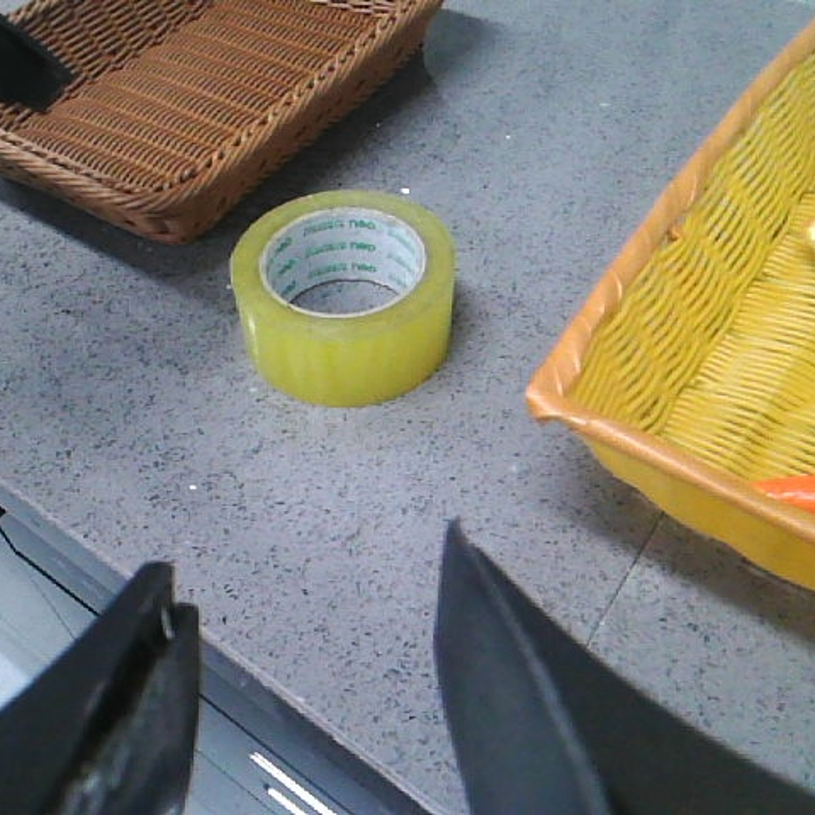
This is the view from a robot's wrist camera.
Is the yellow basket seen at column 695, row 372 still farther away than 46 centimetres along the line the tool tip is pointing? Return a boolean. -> false
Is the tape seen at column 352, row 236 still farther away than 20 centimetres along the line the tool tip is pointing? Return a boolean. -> true
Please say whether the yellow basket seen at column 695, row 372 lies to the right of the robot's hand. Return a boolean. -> true
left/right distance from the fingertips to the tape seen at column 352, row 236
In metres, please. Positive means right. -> 0.025
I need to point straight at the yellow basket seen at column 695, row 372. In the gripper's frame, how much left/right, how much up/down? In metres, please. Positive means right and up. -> (0.176, -0.057)
